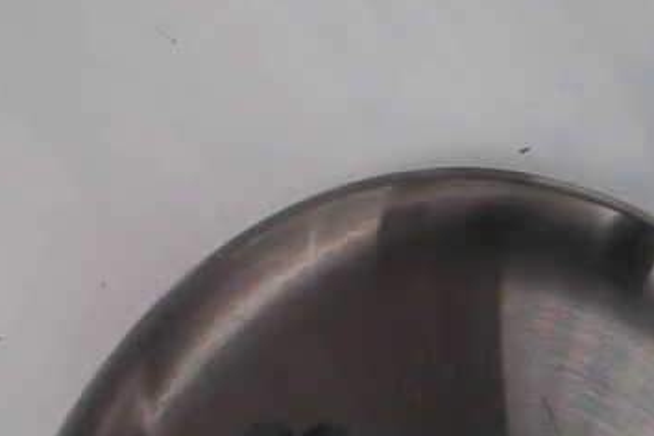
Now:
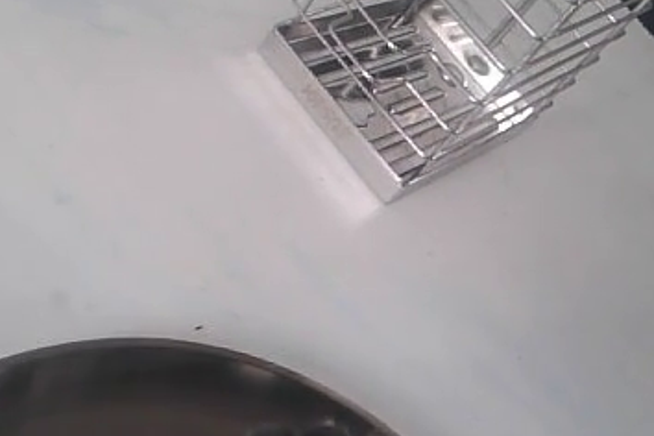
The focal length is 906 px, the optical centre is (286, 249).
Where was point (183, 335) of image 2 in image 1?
[507, 162]
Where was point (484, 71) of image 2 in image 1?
out of view
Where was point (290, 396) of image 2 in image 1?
[636, 240]
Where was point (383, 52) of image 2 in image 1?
out of view
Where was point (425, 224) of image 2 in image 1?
out of view
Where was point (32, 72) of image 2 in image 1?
out of view
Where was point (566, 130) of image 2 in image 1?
out of view
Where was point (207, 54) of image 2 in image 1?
out of view
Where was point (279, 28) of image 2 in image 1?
out of view
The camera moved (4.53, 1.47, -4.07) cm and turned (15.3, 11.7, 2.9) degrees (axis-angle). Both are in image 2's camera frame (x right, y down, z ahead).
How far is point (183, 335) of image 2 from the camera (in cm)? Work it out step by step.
In image 1: (507, 162)
Lens distortion: small
With the camera's turn undone = (507, 162) rotated by (-15.3, -11.7, -2.9) degrees = (319, 399)
Disparity in x = 319 − 183 = 136 px
Pixels from centre = 319 − 286 = 33 px
Depth = (focal length × move right − pixels from centre × move ahead) ÷ disparity = (906 × 4.53 − 33 × (-4.07)) ÷ 136 = (4104.18 − (-134.31)) ÷ 136 = 4238.49 ÷ 136 = 31.2 cm
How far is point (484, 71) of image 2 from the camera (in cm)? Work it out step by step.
In image 1: out of view, so can't triangulate
Estimated depth ≈ 52.0 cm
